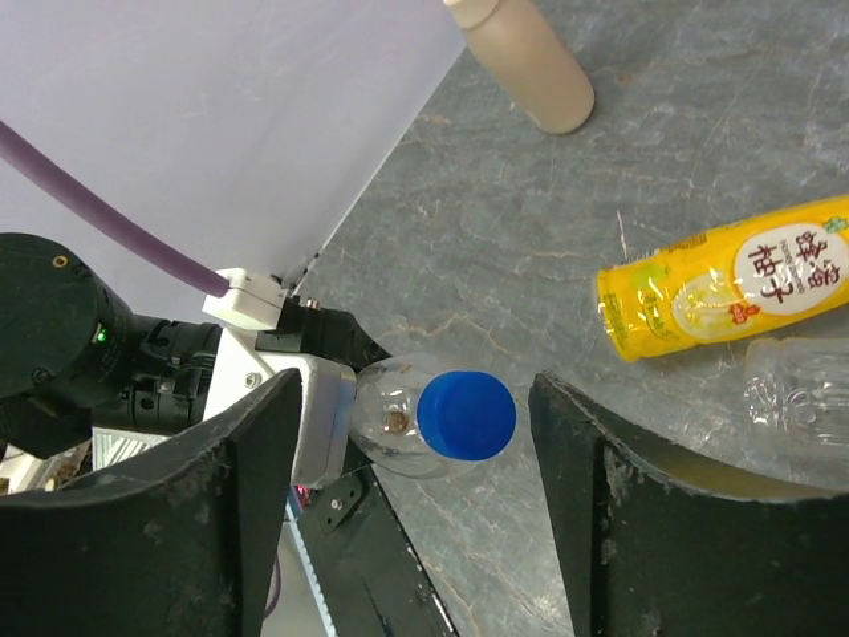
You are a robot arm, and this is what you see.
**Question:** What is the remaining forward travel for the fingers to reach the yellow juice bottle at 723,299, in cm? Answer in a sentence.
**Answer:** To be level with the yellow juice bottle at 723,299, the gripper must still advance 11.7 centimeters.

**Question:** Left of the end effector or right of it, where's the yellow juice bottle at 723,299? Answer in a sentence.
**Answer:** The lateral correction needed for the yellow juice bottle at 723,299 is to the right.

